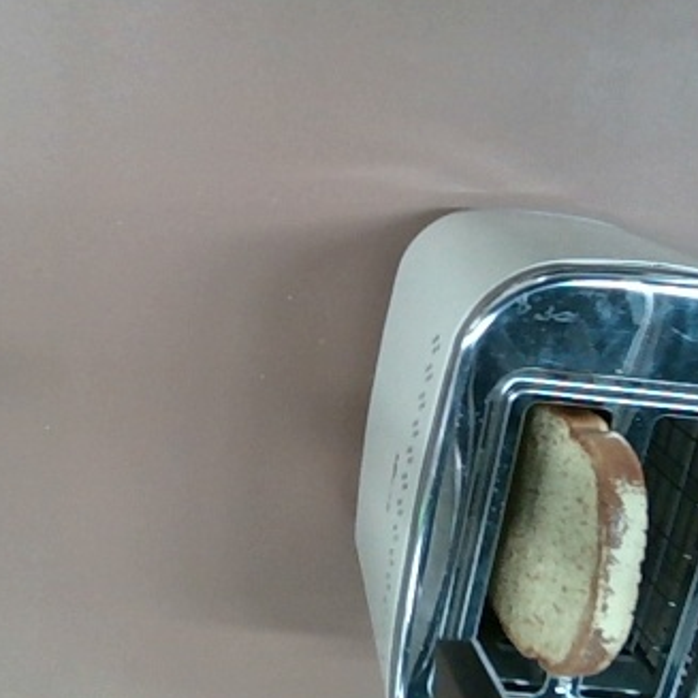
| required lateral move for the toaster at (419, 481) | right |
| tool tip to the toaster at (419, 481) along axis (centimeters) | 18.2 |
